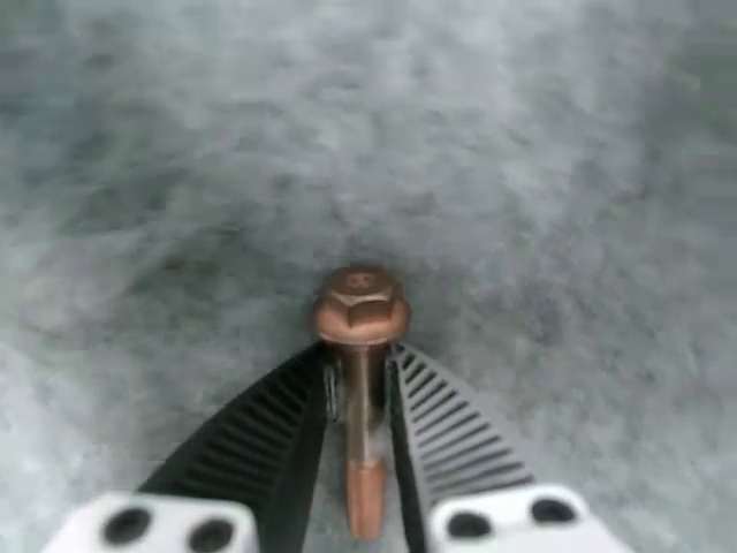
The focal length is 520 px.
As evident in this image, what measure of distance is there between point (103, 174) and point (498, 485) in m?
0.10

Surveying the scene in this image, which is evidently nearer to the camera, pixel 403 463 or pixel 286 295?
pixel 403 463

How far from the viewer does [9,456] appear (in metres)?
0.15

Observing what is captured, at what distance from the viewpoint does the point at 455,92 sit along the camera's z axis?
0.10 metres

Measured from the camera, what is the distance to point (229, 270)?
0.415 ft

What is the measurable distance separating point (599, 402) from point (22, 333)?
14.4 centimetres

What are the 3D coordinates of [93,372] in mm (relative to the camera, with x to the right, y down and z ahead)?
(-69, 24, 132)

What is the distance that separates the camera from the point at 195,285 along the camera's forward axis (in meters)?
0.13

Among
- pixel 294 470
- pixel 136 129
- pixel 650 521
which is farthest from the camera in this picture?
pixel 650 521

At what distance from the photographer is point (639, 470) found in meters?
0.14

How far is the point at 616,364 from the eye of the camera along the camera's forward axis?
0.12 meters

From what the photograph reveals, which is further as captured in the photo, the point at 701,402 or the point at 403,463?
the point at 701,402

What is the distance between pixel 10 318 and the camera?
12.7cm

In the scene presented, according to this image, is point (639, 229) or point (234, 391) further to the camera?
point (234, 391)

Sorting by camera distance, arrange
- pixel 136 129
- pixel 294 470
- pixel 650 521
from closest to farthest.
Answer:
pixel 294 470 < pixel 136 129 < pixel 650 521

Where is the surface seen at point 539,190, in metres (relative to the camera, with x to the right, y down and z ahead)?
(0.037, -0.018, 0.112)

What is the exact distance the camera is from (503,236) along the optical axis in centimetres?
11.7

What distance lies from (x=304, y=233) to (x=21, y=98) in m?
0.07

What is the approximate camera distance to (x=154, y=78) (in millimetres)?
111

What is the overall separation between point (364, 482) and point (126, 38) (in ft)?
0.37

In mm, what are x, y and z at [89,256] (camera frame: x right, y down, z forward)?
(-65, -5, 122)

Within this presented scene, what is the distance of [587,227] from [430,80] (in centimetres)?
4.6

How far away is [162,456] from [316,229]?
3.00 inches
